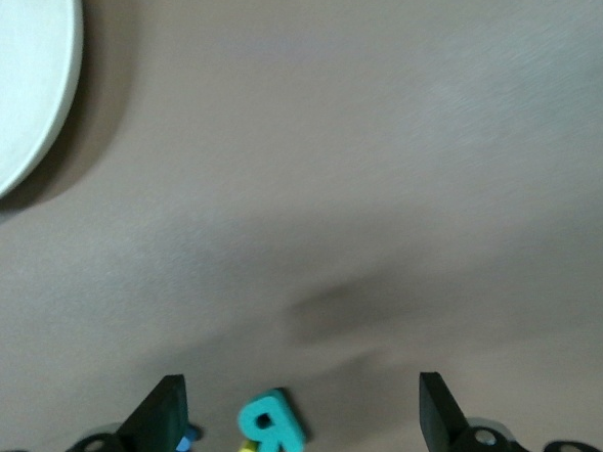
How far does the plate at x=39, y=17 sit to either side of the jaws? Use a full sentence. -> Compared with the fingertips, the plate at x=39, y=17 sits off to the side by 12.5 cm to the left.
image from the wrist: is it up or down to get on the plate at x=39, y=17
Use a full sentence. -> Going by the hand-eye camera, the hand must shift toward the plate at x=39, y=17 up.
How far ahead along the tool axis is the plate at x=39, y=17 from the TCP? Use a full sentence. -> Measured along the approach axis, the fingertips are short of the plate at x=39, y=17 by 4.0 cm.
